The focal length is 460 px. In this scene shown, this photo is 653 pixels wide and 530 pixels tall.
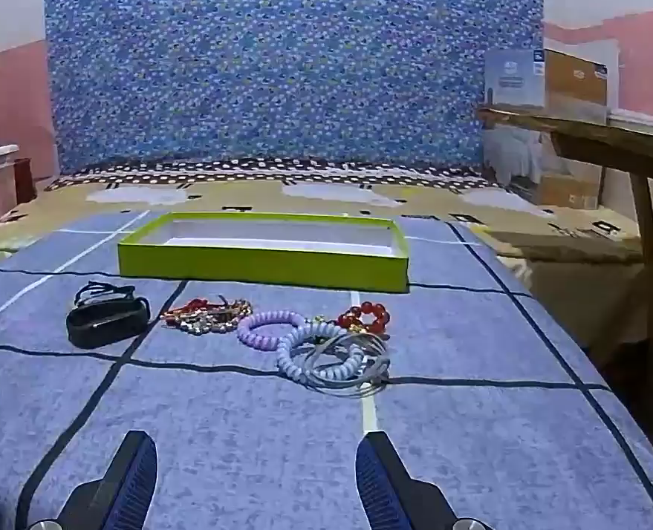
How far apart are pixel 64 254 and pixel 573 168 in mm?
1485

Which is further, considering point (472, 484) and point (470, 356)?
point (470, 356)

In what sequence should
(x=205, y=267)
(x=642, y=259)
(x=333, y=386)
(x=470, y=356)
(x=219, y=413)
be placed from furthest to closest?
(x=642, y=259) → (x=205, y=267) → (x=470, y=356) → (x=333, y=386) → (x=219, y=413)

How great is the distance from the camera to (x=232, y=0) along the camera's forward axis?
146.7cm

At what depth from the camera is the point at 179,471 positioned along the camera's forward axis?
0.607ft

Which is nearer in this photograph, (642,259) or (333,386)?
(333,386)

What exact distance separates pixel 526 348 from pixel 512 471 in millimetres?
145

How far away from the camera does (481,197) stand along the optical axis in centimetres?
137.3

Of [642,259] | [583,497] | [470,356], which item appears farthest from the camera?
[642,259]

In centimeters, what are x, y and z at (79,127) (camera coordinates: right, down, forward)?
(-93.0, -57.2, 154.5)

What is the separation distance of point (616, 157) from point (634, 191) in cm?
15.9

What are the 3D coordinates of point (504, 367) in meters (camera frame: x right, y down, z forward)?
(0.125, 0.067, 0.296)

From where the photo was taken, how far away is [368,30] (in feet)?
5.096

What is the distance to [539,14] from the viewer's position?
156.0cm

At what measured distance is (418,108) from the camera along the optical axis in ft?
5.451

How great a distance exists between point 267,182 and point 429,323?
3.569 feet

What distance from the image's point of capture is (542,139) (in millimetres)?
1316

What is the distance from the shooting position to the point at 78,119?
153.6 centimetres

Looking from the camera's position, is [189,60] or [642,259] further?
[189,60]

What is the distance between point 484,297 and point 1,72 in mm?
1934

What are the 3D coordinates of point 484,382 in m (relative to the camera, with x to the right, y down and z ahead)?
(0.104, 0.072, 0.277)

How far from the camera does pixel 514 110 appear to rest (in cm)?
143.3

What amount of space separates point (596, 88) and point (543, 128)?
37.92 inches
